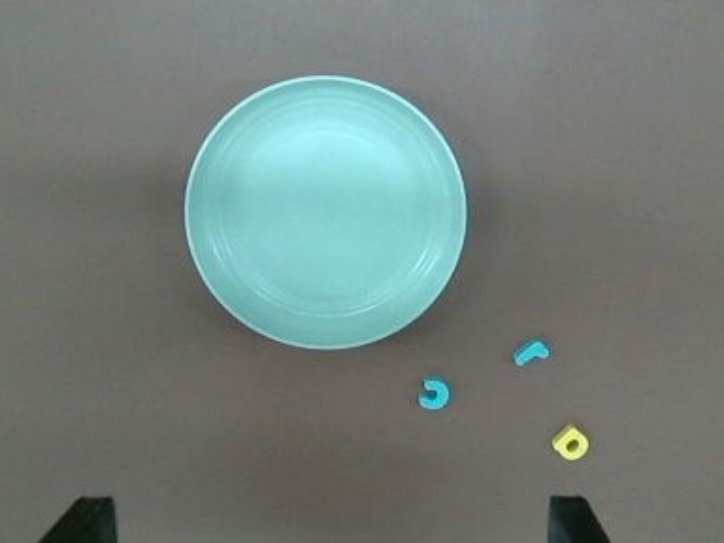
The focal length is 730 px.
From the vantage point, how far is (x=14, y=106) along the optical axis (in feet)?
1.685

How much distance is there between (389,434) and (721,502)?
29.4 centimetres

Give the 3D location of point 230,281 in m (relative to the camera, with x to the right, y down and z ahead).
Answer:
(-0.095, 0.007, 0.538)

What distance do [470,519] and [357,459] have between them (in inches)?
4.40

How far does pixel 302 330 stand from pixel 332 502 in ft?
0.530

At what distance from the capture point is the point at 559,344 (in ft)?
1.890

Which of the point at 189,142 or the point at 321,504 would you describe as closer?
the point at 189,142

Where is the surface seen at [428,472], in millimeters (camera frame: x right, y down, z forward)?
(55, 164, 606)

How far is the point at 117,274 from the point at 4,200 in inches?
3.75

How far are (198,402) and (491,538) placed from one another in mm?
271

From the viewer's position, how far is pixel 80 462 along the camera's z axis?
0.595 meters

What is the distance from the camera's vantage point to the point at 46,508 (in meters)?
0.606

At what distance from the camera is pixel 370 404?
1.925 feet

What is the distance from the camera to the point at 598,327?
573 mm

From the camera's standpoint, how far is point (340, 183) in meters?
0.530

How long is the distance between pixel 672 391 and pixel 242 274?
35.6 cm

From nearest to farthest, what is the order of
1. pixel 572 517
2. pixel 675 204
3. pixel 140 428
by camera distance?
pixel 572 517 < pixel 675 204 < pixel 140 428

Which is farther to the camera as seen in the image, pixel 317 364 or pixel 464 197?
pixel 317 364

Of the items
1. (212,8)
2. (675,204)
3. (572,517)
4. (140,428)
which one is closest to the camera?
(572,517)

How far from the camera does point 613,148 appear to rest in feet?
1.745

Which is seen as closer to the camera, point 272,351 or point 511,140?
point 511,140

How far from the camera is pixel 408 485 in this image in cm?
60.9

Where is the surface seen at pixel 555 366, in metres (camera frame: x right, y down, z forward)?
(0.154, 0.075, 0.581)
